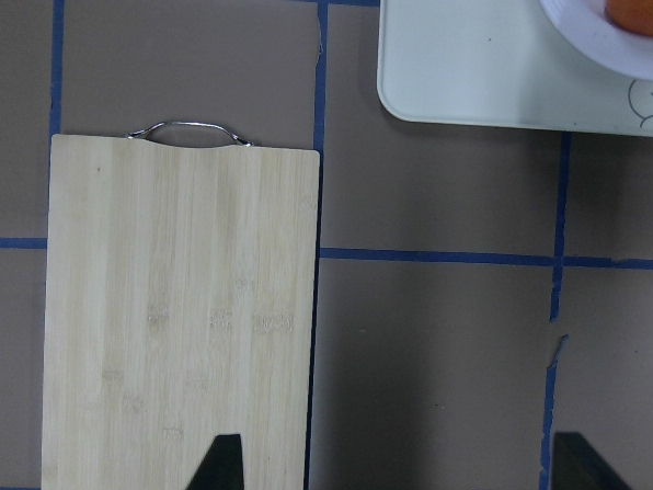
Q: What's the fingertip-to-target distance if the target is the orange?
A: 443 mm
